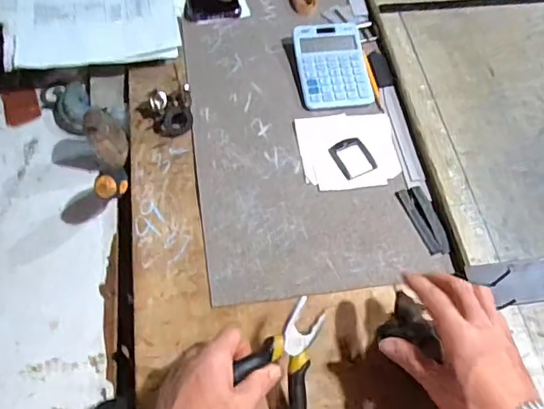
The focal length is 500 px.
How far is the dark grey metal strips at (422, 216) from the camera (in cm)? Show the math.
Edge pixels: (407, 189), (446, 254)
True size: about 9.2 cm
Apparent size = sqrt((446 - 407)^2 + (254 - 189)^2) = 76 px
Depth = focal length * true size / apparent size = 500 * 9.2 / 76 = 60.5 cm
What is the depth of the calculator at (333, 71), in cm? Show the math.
Edge pixels: (325, 24), (340, 108)
True size: about 12.1 cm
Apparent size = sqrt((340 - 325)^2 + (108 - 24)^2) = 85 px
Depth = focal length * true size / apparent size = 500 * 12.1 / 85 = 71.2 cm
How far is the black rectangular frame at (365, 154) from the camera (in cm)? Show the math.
Edge pixels: (341, 140), (363, 174)
True size: about 5.2 cm
Apparent size = sqrt((363 - 341)^2 + (174 - 140)^2) = 40 px
Depth = focal length * true size / apparent size = 500 * 5.2 / 40 = 65.0 cm
